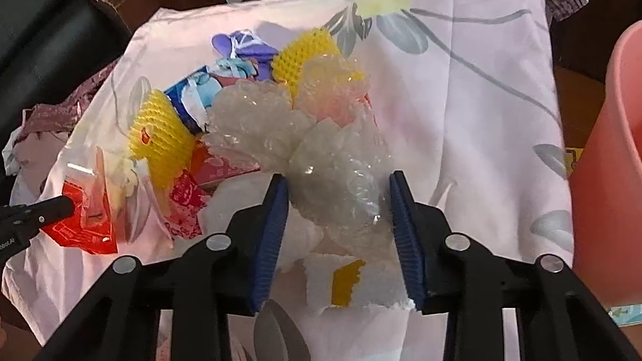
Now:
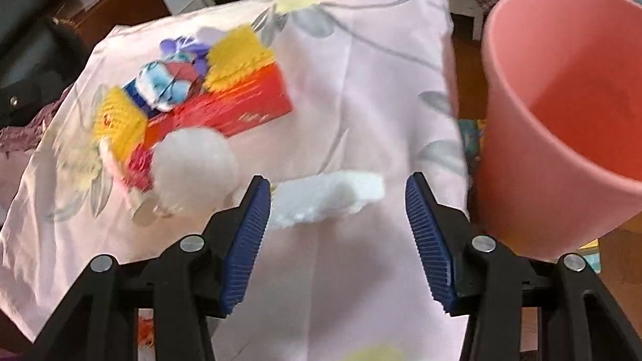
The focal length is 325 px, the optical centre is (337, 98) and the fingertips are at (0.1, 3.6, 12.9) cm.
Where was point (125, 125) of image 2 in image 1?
[168, 145]
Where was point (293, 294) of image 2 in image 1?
out of view
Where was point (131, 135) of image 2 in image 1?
[175, 159]
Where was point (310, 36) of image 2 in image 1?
[401, 51]
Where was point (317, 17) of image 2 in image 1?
[408, 27]
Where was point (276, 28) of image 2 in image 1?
[357, 34]
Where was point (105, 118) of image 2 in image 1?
[144, 132]
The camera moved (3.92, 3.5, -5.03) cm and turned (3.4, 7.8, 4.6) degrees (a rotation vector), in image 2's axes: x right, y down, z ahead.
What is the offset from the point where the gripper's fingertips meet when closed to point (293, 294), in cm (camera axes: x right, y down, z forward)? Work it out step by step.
Match in image 1: out of view, so can't triangulate
Depth ~ 16.2 cm
Right of the camera ~ -2.5 cm
Down from the camera ~ 11.3 cm
Offset = (right, down, depth) - fingertips = (-2.5, 11.3, 16.2) - (0.1, 3.6, 12.9) = (-2.6, 7.7, 3.3) cm
Between the fingers? no
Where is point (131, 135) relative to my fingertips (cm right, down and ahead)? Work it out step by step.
Match in image 1: (175, 159)
Lens distortion: noticeable, but triangulation still works here
Corrected for the turn = (175, 159) rotated by (-3.4, -7.8, -4.6) degrees = (119, 201)
Shift in y = 201 - 135 = 66 px
Pixels from centre = 201 - 98 = 103 px
Depth = (focal length * move down - pixels from centre * move ahead) / shift = (325 * 3.5 - 103 * (-5.03)) / 66 = (1137.5 - (-518.09)) / 66 = 1655.59 / 66 = 25.1 cm
Right of the camera ~ -18.6 cm
Down from the camera ~ 3.4 cm
Offset = (right, down, depth) - fingertips = (-18.6, 3.4, 25.1) - (0.1, 3.6, 12.9) = (-18.7, -0.2, 12.2) cm
Between the fingers? no
